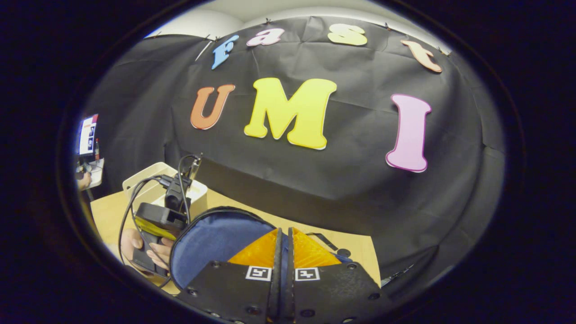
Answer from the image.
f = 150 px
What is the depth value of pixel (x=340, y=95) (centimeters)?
42.4 cm
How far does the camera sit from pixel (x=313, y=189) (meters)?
0.519 m
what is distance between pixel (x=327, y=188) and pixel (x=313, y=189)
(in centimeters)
5.0 cm
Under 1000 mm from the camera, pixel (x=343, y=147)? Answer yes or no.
yes
